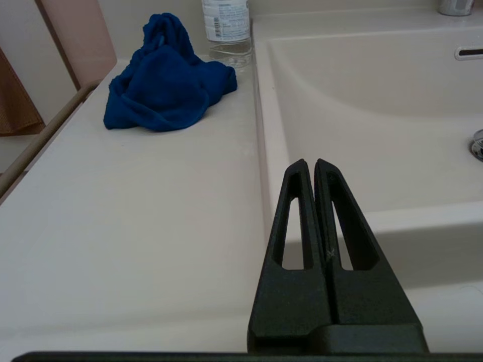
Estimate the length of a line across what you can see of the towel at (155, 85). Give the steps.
Real span: about 9.3 cm
Endpoints: (130, 62), (196, 122)
Span in the image = sqrt((196 - 130)^2 + (122 - 62)^2) = 89 px
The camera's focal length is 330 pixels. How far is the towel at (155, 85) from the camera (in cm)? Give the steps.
Distance = focal length * real span / span in the image = 330 * 9.3 / 89 = 34.5 cm
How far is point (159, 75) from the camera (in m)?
0.34
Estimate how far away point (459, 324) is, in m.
0.19
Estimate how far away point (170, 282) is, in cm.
21.0
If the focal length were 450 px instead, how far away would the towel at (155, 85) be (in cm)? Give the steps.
Distance = focal length * real span / span in the image = 450 * 9.3 / 89 = 47.0 cm
